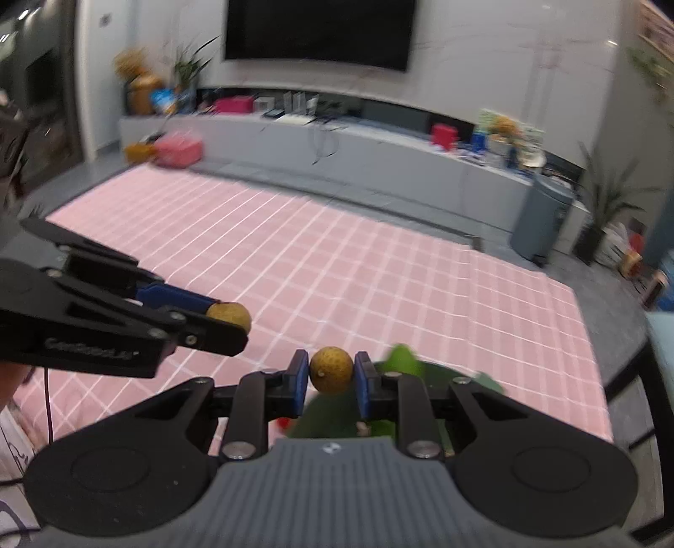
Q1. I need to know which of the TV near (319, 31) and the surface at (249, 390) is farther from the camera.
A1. TV near (319, 31)

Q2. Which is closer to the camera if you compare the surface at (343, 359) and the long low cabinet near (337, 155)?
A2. surface at (343, 359)

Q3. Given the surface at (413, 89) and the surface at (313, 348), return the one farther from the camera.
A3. surface at (413, 89)

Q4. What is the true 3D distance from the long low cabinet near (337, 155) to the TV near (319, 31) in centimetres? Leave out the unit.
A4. 78.7

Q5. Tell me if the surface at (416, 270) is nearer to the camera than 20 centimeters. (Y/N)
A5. N

